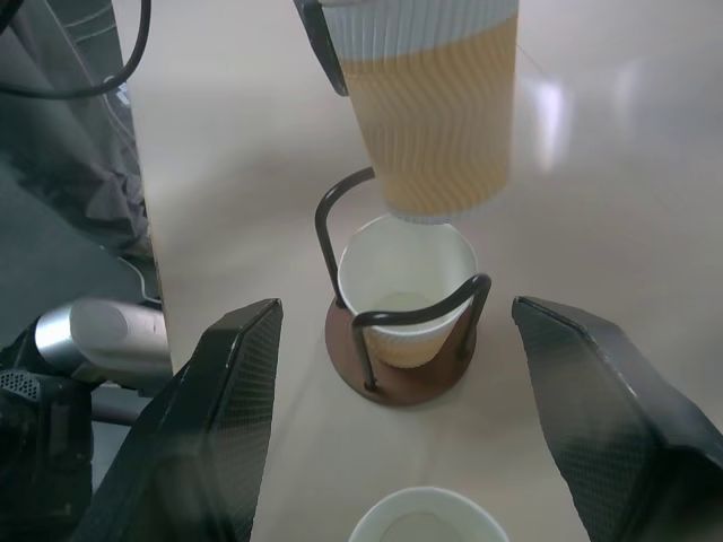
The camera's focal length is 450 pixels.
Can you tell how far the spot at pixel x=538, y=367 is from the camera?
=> 91 mm
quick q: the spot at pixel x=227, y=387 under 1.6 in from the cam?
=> no
